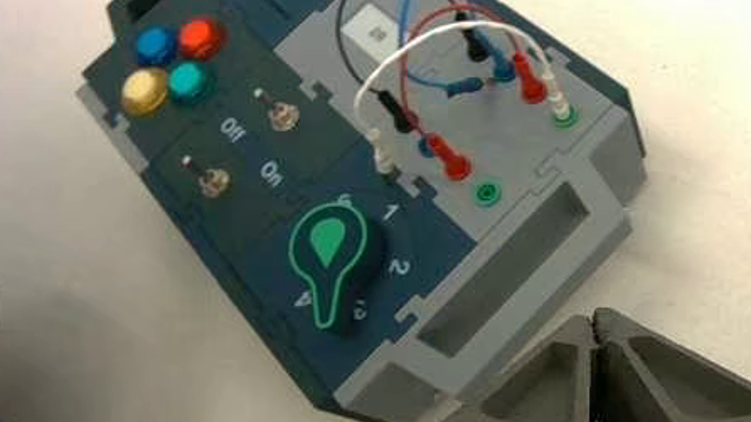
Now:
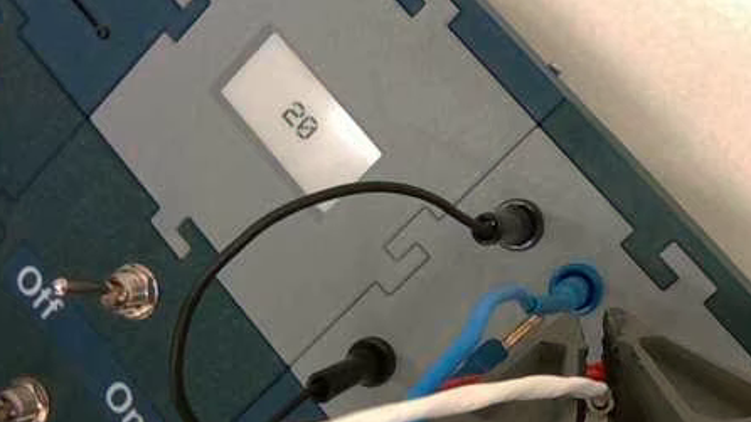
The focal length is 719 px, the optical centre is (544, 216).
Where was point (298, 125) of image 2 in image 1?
[377, 36]
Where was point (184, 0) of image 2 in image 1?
out of view
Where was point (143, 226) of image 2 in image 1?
[294, 89]
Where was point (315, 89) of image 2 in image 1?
[387, 20]
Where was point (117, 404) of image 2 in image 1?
[267, 173]
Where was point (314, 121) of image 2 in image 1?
[384, 33]
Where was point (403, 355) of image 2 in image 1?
[423, 119]
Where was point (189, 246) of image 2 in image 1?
[317, 94]
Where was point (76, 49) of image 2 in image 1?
[271, 24]
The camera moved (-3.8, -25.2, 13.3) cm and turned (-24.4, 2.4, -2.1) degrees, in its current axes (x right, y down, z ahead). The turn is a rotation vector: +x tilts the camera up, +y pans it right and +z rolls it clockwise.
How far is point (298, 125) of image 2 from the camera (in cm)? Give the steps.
Match in image 1: (377, 36)
Lens distortion: small
Without the rotation = (377, 36) rotated by (24.4, -2.4, 2.1) degrees = (315, -369)
Shift in y = -369 - 125 = -494 px
Pixels from centre = -369 - 216 = -585 px
Depth = (focal length * move down - pixels from centre * move ahead) / shift = (719 * (-25.2) - (-585) * 13.3) / (-494) = (-18118.8 - (-7780.5)) / (-494) = -10338.3 / (-494) = 20.9 cm
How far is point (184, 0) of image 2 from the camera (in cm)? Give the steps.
Match in image 1: out of view, so can't triangulate
Depth by eye: about 21.2 cm
